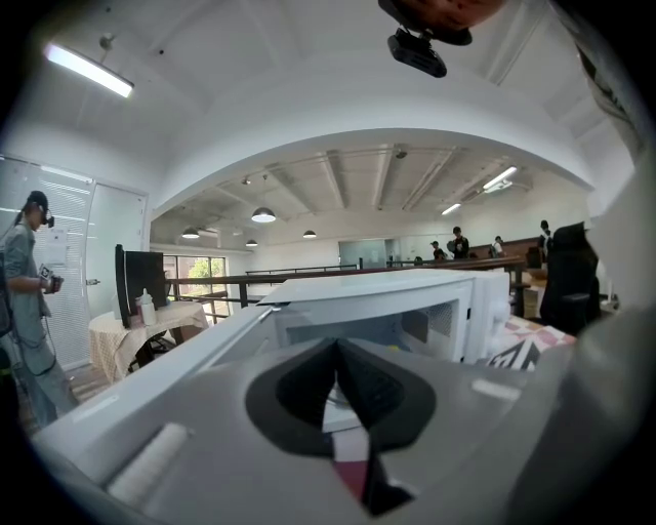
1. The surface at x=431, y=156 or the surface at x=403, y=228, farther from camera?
The surface at x=403, y=228.
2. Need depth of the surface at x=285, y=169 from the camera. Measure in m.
3.17 m.
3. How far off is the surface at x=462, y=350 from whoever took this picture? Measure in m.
0.22 m.
